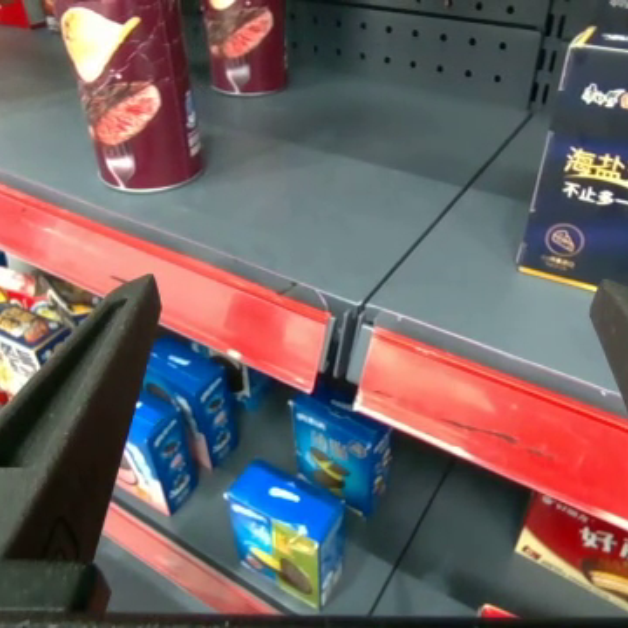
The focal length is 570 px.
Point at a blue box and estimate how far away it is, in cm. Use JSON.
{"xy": [285, 513], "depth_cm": 51.2}
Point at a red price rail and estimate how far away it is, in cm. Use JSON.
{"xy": [506, 398], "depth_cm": 24.7}
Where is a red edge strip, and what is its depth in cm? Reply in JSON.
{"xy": [145, 543], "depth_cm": 65.1}
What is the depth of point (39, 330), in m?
0.633
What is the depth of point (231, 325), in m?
0.305
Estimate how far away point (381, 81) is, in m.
0.519
